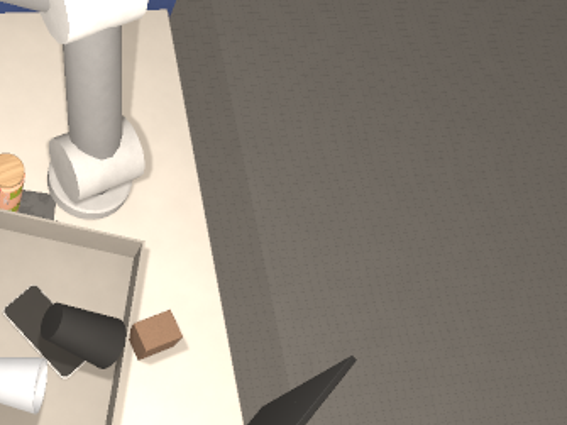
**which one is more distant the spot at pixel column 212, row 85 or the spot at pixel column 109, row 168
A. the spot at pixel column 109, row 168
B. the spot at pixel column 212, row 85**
B.

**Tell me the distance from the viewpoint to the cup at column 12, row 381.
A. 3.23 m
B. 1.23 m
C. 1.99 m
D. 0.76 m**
B.

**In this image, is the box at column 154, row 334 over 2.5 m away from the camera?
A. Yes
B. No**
B.

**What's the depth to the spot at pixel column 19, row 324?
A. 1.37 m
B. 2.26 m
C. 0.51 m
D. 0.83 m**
A.

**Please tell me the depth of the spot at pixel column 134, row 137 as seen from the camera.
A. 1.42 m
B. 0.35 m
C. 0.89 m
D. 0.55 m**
A.

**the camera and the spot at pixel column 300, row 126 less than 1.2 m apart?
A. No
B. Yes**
A.

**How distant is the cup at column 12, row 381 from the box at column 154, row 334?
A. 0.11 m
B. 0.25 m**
B.

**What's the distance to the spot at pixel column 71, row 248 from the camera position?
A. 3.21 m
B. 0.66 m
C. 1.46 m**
C.

